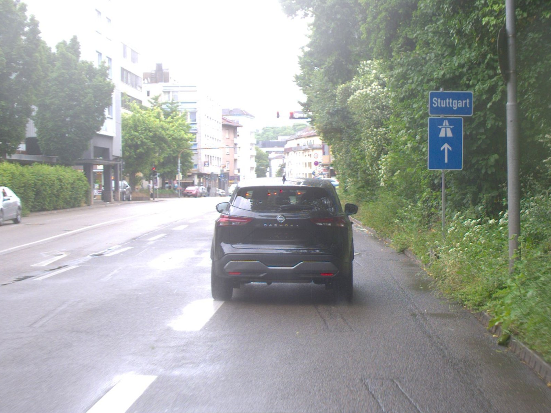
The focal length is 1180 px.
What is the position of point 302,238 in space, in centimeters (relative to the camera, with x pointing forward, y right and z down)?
(1408, 32, 38)

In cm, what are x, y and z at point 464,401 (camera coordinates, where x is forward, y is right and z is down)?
(845, 135, 138)

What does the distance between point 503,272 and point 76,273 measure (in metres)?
7.24

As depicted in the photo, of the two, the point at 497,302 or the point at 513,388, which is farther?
the point at 497,302

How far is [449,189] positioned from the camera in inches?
976

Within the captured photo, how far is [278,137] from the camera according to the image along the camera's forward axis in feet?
46.3

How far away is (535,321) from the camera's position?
9.56 m

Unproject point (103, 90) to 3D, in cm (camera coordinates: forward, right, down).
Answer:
(7185, -1050, -704)

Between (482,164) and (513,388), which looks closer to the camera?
(513,388)

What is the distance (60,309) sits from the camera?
548 inches

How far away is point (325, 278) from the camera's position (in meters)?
14.0

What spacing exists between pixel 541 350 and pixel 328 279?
4469 mm

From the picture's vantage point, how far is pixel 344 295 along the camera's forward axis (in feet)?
46.4

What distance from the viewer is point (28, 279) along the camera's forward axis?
59.6ft

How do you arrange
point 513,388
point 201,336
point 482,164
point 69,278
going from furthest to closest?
point 482,164
point 69,278
point 201,336
point 513,388

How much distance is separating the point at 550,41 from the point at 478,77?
24.4ft

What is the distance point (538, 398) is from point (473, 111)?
11.9m

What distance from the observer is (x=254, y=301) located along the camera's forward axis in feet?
46.4

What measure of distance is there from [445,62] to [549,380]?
12.7m

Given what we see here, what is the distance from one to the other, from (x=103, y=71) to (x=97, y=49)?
3113 mm

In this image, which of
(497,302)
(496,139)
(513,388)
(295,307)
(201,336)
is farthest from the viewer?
(496,139)

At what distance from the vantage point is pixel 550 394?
866 centimetres

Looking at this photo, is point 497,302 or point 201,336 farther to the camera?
point 497,302
